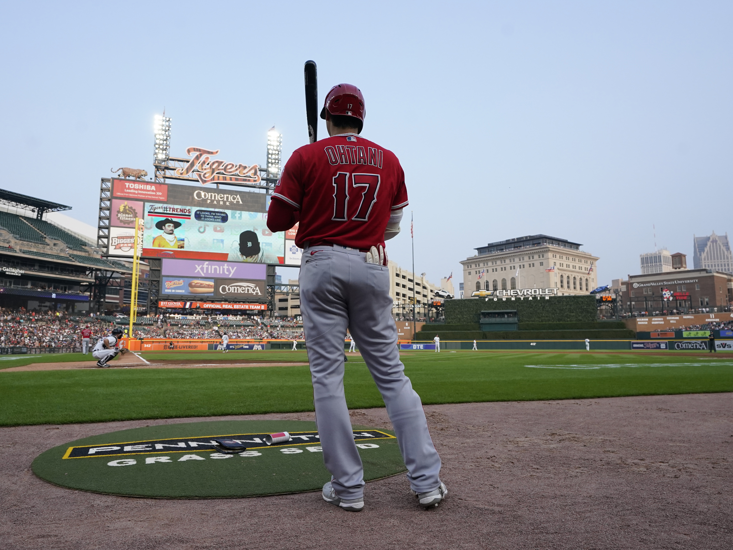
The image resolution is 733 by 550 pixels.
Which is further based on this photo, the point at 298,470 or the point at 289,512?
the point at 298,470

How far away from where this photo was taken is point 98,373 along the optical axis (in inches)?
498

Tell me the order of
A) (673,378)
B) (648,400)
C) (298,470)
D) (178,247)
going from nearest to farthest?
(298,470)
(648,400)
(673,378)
(178,247)

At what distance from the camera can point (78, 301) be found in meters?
53.5

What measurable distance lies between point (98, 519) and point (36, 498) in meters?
0.60

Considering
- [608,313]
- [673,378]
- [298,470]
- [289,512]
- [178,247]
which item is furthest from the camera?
[608,313]

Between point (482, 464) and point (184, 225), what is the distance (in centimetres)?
5040

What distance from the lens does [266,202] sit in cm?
5202

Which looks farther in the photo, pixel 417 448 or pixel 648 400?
pixel 648 400

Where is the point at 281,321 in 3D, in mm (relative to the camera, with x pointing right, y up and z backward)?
(-10425, -5640, -58660)

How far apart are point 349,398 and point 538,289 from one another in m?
75.2

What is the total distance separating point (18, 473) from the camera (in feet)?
9.88

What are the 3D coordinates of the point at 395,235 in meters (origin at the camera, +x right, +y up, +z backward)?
(0.19, 0.26, -3.18)

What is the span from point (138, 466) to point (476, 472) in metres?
2.20

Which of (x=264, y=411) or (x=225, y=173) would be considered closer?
(x=264, y=411)

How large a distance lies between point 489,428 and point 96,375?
1092 centimetres

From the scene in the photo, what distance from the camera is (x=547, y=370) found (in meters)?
14.2

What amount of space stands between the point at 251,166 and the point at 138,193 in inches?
504

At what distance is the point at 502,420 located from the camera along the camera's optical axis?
535cm

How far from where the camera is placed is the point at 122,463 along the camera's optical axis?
3195mm

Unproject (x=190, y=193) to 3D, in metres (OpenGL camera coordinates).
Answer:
(-18.60, 8.61, -50.45)

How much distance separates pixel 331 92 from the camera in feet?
9.83

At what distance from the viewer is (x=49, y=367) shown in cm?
1537
